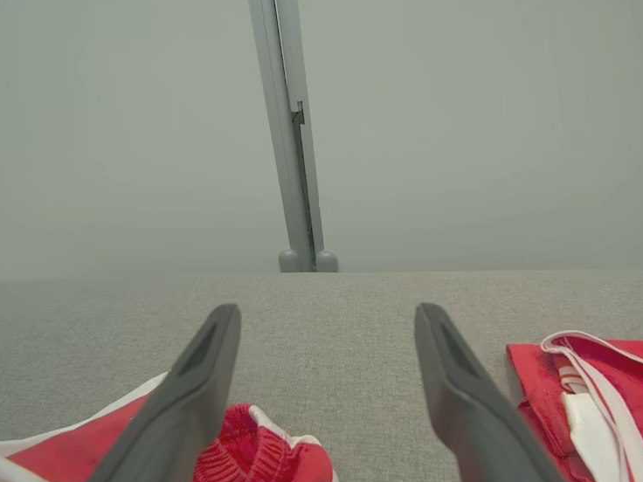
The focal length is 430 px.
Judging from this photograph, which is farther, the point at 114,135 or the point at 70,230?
the point at 70,230

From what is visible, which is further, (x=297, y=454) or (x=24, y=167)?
(x=24, y=167)

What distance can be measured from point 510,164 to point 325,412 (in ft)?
1.804

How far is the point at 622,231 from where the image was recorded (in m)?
0.695

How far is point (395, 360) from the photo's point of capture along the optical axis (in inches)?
12.80

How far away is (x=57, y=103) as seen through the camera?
77.7cm

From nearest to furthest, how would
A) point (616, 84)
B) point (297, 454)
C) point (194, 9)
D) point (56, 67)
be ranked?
1. point (297, 454)
2. point (616, 84)
3. point (194, 9)
4. point (56, 67)

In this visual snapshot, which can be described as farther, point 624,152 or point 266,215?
point 266,215

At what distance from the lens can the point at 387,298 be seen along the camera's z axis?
417 millimetres

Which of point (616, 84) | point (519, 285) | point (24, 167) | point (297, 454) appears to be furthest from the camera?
point (24, 167)

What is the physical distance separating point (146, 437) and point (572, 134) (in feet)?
2.397

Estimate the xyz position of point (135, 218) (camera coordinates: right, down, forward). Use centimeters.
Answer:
(-36.9, -4.3, 85.5)

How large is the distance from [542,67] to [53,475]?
27.77 inches

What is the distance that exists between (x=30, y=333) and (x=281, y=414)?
0.960ft

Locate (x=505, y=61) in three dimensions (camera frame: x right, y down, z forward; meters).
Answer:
(0.258, -0.252, 0.627)

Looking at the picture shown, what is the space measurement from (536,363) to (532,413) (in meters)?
0.038

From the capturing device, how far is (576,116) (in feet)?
2.097

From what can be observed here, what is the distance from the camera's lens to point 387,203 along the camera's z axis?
0.749m

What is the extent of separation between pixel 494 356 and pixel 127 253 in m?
0.790

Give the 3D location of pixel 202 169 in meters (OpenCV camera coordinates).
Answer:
(-0.217, -0.127, 0.789)

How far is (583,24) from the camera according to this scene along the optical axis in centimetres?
59.1

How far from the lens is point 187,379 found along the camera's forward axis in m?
0.080

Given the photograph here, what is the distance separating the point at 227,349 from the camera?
0.093m
